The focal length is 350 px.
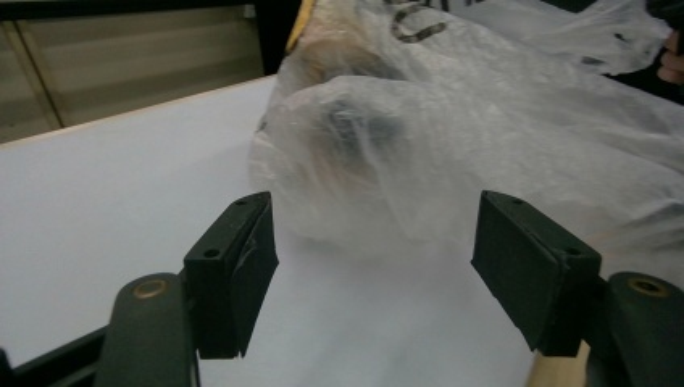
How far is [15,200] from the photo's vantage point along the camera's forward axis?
29.7cm

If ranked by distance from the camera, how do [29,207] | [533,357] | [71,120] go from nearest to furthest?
[533,357]
[29,207]
[71,120]

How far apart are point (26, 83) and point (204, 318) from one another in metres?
1.607

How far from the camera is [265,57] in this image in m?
1.597

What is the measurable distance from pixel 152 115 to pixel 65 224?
0.739 ft

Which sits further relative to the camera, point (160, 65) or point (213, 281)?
point (160, 65)

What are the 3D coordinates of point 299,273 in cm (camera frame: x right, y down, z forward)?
(-2.9, 5.4, 23.7)

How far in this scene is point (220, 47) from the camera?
1796mm

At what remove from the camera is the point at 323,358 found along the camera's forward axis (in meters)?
0.186

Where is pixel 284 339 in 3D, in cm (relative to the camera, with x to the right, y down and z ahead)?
(-3.2, 8.1, 19.5)

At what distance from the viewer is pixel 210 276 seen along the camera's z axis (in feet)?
0.221

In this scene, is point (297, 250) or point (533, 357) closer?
point (533, 357)

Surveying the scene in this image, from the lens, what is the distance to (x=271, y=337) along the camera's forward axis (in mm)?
197

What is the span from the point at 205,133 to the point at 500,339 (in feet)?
1.201

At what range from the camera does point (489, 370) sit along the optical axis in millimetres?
183

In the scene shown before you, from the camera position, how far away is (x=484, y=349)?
19.2cm

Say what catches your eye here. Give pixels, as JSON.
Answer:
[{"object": "plastic bag", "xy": [452, 136]}]
